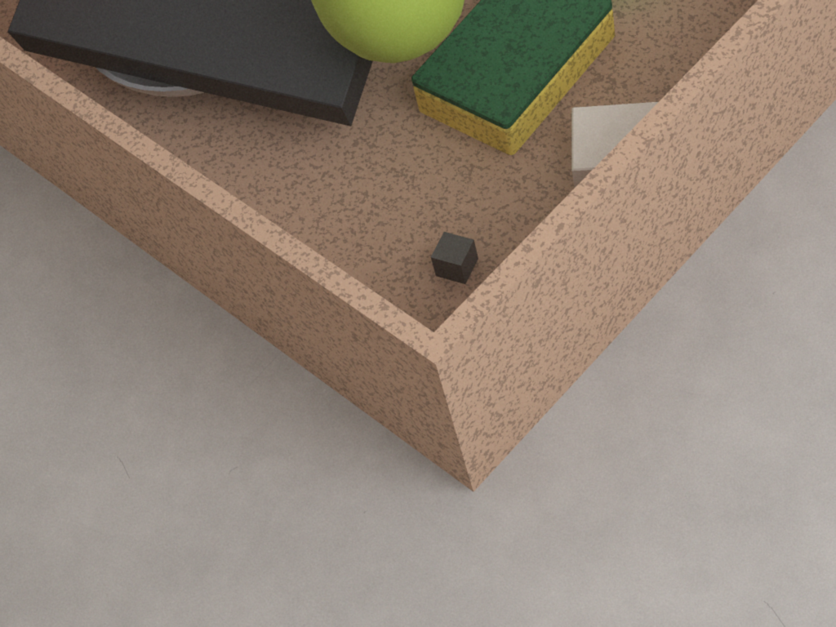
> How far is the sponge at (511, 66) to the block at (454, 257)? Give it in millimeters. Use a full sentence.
The 3D distance between the sponge at (511, 66) and the block at (454, 257) comes to 123 millimeters.
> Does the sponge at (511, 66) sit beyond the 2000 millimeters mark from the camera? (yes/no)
no
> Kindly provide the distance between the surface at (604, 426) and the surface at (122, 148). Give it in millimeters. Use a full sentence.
The surface at (604, 426) and the surface at (122, 148) sit about 275 millimeters from each other.
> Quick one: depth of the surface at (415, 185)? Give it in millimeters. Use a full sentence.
As far as I can tell, the surface at (415, 185) is 926 millimeters from the camera.
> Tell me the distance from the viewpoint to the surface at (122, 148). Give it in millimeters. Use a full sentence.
The scene depth at the surface at (122, 148) is 822 millimeters.
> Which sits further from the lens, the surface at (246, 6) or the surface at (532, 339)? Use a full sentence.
In this photo, of the surface at (532, 339) and the surface at (246, 6), the more distant one is the surface at (246, 6).
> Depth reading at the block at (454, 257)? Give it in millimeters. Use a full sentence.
The estimated depth of the block at (454, 257) from the camera is 873 millimeters.
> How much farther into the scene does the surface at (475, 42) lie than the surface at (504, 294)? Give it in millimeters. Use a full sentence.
The range offset of the surface at (475, 42) beyond the surface at (504, 294) is 203 millimeters.
